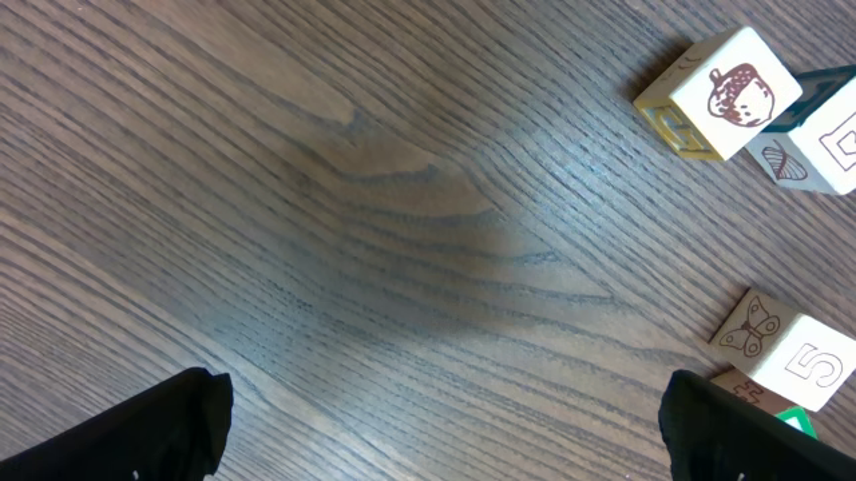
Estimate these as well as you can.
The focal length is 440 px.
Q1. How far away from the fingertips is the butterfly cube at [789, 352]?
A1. Distance is 148 millimetres.

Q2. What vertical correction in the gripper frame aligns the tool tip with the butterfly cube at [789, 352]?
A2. The up/down offset of the butterfly cube at [789, 352] from the tool axis, in the gripper's frame, is 34 millimetres down.

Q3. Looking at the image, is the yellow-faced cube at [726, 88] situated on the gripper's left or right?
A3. Looks like right.

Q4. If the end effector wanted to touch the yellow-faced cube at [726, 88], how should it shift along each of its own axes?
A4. It's 95 millimetres right, 56 millimetres up and 75 millimetres forward in the gripper's frame.

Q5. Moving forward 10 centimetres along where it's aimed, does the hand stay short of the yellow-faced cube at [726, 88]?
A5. nope

